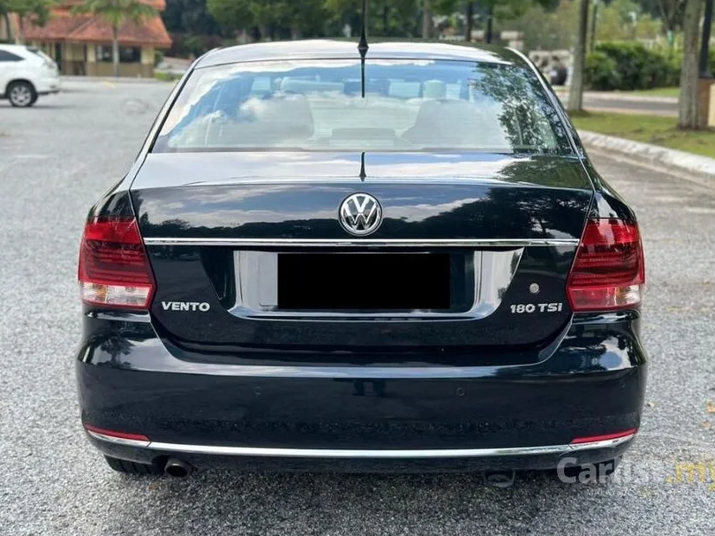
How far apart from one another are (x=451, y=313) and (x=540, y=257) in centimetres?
31

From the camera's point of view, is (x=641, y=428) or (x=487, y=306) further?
(x=641, y=428)

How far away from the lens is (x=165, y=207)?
274 cm

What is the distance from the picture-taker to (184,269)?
8.95 feet

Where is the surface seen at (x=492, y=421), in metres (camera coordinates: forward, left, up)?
(2.69, -0.39, -0.45)

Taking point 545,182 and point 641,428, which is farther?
point 641,428

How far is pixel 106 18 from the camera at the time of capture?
71.3 m

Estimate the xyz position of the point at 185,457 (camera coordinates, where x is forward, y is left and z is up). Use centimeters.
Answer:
(278, 52, -57)

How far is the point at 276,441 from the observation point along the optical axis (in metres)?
2.70

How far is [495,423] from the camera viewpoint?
2.69m

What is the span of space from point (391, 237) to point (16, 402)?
2.45m

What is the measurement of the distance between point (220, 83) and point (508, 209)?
1.57m

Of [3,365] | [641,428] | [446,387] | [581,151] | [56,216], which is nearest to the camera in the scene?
[446,387]

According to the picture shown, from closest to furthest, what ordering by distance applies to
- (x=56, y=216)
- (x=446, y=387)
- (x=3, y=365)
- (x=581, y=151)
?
(x=446, y=387) < (x=581, y=151) < (x=3, y=365) < (x=56, y=216)

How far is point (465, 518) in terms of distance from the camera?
3223 mm

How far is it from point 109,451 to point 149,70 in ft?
245

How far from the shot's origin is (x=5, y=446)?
380cm

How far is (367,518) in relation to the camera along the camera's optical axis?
10.5ft

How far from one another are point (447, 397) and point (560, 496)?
100 centimetres

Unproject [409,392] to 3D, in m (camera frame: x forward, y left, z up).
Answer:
(2.65, -0.15, -0.36)

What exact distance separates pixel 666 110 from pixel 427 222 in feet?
84.6

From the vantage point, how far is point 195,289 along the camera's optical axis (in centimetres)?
273

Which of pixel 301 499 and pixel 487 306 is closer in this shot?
pixel 487 306
